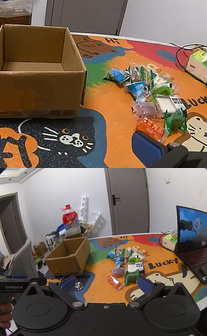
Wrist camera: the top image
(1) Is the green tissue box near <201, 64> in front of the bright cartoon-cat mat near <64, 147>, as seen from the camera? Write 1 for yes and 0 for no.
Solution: 0
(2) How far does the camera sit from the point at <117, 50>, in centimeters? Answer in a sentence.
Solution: The camera sees the point at <117, 50> at a depth of 66.1 centimeters.
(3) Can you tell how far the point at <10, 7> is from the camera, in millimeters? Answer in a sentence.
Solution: The z-distance from the camera to the point at <10, 7> is 459 millimeters.
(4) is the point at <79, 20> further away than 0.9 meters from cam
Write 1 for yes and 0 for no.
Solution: 1
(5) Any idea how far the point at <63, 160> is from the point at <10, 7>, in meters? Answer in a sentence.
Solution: A straight line from the point at <63, 160> to the point at <10, 7> would be 0.408 meters long.
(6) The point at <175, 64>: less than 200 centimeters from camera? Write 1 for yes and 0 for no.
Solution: 1
